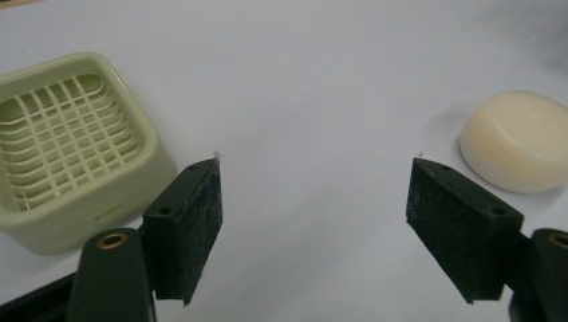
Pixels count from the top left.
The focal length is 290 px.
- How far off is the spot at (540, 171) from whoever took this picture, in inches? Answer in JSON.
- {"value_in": 6.4}
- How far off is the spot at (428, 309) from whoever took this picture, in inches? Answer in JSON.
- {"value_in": 5.6}
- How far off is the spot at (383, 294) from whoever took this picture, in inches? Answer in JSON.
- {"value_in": 5.7}
